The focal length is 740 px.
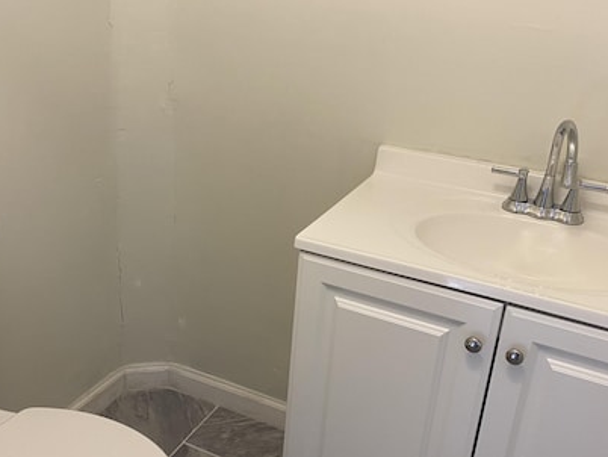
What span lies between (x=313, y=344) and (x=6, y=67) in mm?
864

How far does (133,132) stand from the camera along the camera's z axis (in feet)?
6.30

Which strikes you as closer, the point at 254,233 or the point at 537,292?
the point at 537,292

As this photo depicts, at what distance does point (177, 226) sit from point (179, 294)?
0.69 ft

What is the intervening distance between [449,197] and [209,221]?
0.67 m

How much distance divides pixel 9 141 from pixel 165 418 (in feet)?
3.06

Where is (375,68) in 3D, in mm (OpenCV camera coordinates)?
(158, -354, 1674)

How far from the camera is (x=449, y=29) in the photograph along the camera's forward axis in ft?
5.21

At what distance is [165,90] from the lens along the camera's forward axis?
6.23 ft

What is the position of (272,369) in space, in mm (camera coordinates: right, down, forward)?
(-87, 394, 2034)

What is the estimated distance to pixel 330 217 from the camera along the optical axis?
1461 millimetres

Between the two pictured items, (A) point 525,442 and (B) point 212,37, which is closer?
(A) point 525,442

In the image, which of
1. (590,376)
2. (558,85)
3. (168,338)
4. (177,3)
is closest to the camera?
(590,376)

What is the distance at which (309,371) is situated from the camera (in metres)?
1.45

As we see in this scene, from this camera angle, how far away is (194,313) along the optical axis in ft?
6.88

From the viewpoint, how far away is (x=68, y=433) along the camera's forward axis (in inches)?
52.4

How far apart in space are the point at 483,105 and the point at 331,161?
1.21 ft

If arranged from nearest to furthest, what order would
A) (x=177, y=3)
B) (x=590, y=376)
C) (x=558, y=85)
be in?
(x=590, y=376) < (x=558, y=85) < (x=177, y=3)

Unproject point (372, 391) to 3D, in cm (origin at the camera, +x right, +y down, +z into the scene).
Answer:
(13, 31, 141)

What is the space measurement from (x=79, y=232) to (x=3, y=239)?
26 centimetres

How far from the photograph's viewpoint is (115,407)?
211cm

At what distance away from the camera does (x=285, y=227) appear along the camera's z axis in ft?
6.17

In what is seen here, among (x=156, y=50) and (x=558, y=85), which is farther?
(x=156, y=50)
